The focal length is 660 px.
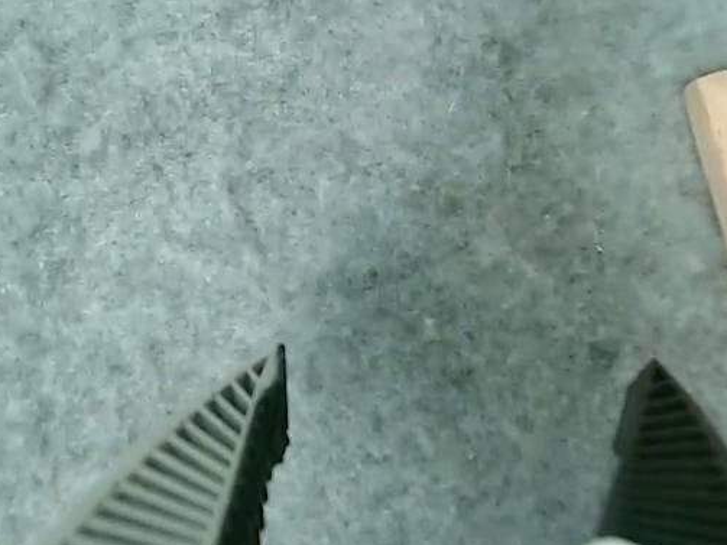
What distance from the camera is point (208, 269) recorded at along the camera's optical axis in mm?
157

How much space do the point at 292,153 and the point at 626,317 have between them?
3.38 inches

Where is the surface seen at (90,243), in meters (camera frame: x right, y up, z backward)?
(-0.068, 0.007, -0.161)

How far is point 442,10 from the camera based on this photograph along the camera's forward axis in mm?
161

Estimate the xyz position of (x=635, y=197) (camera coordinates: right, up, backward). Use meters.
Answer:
(0.061, 0.017, -0.149)

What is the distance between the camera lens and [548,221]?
0.150m

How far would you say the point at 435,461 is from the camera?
0.150 meters

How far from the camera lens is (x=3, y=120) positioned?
16.9 cm

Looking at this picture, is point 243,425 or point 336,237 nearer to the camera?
point 243,425

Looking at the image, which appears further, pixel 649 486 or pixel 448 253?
pixel 448 253

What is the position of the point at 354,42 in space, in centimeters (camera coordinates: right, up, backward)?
(-0.2, 5.7, -16.2)

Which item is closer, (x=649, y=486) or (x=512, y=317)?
(x=649, y=486)

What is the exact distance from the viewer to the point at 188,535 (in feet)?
0.268

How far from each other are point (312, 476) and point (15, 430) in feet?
0.243

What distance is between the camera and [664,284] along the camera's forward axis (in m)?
0.147

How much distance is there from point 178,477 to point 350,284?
71 millimetres

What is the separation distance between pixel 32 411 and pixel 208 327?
1.90 inches

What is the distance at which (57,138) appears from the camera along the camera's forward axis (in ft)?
0.546

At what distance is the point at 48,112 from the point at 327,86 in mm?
73

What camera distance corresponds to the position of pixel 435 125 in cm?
15.8

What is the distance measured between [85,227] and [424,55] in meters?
0.094
